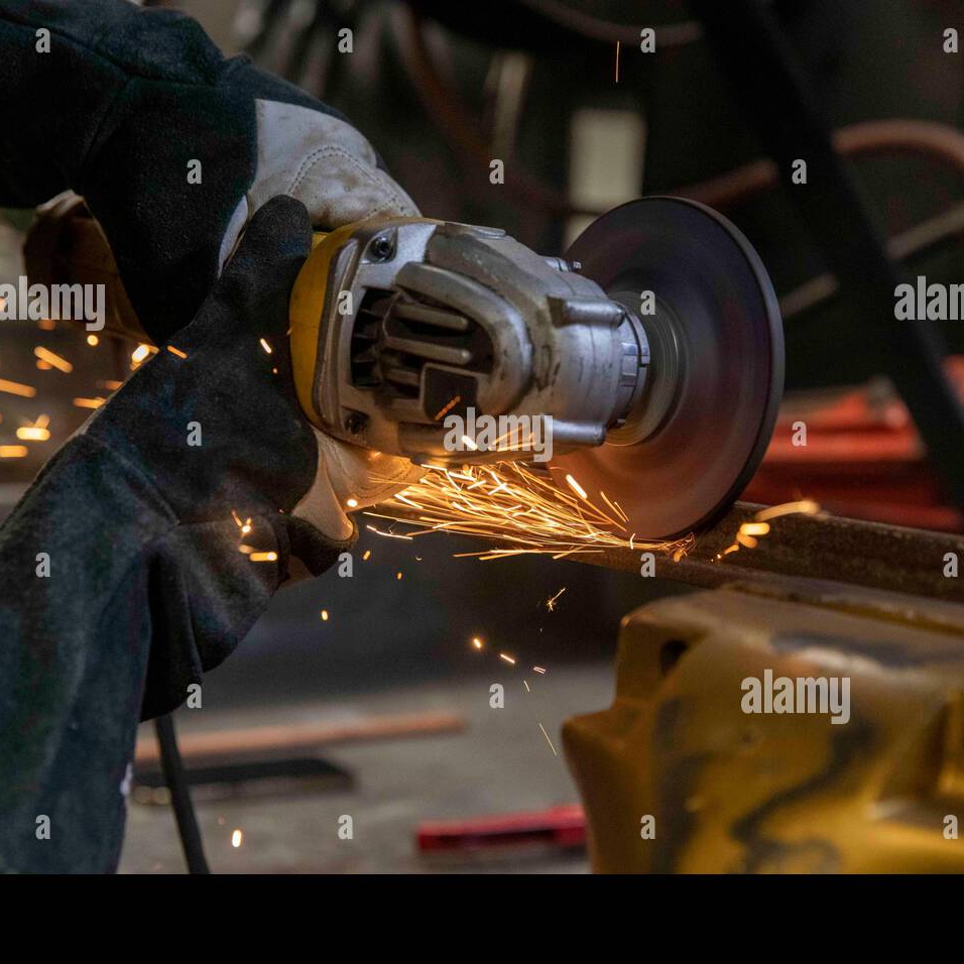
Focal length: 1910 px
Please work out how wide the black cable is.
0.8 cm
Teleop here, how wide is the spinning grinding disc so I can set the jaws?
11.7 cm
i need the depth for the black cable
82.5 cm
